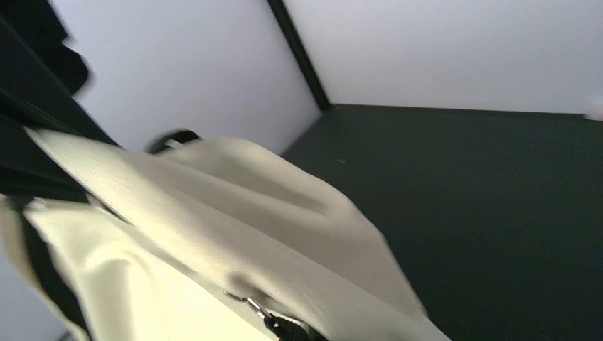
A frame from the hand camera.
Query: Give the depth of pixel (491, 282) relative to the camera. A rough figure will do. Use a full sentence.
Result: The camera is separated from pixel (491, 282) by 34 cm.
Query: What's the distance to pixel (434, 123) from the camera position? A rough figure will do. Use a full sentence.
Result: Pixel (434, 123) has a depth from the camera of 60 cm.
Query: I'd like the distance from the camera to pixel (200, 130). A rough figure will do. Use a full sentence.
Result: Pixel (200, 130) has a depth from the camera of 71 cm.
